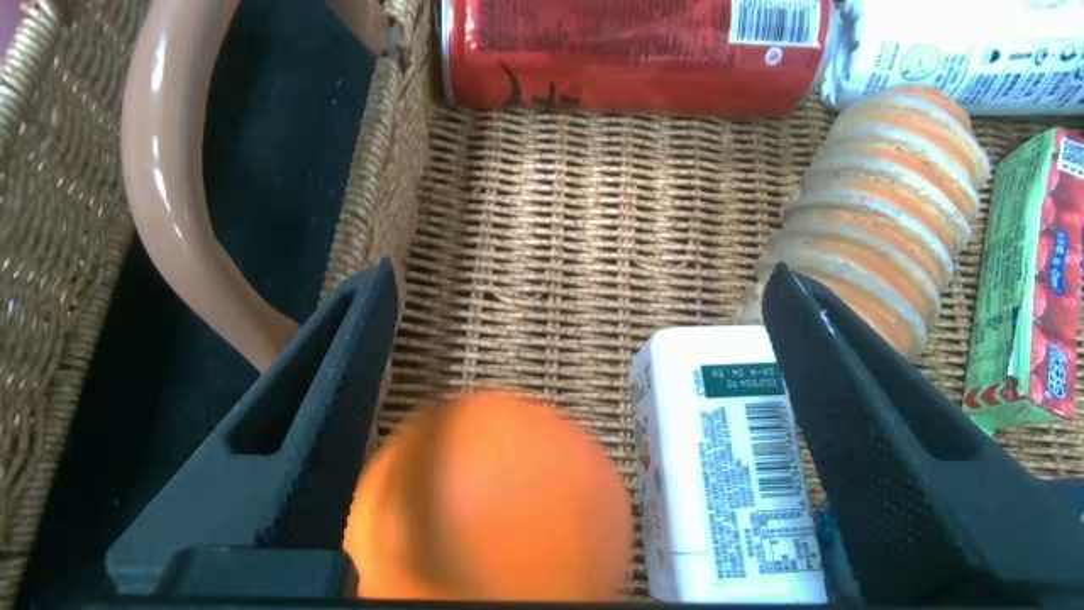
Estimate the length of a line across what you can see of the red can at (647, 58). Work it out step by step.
Real size ≈ 14.6 cm
Edges: (442, 58), (829, 58)
Size in pixels = 829 - 442 = 387 px
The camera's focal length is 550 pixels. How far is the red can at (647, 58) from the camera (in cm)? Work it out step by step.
Distance from the camera = focal length · real size / size in pixels = 550 · 14.6 / 387 = 20.7 cm
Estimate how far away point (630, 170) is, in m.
0.241
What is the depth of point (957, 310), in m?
0.230
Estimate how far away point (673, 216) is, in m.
0.236
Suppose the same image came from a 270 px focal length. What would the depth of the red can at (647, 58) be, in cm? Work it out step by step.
Distance from the camera = focal length · real size / size in pixels = 270 · 14.6 / 387 = 10.2 cm
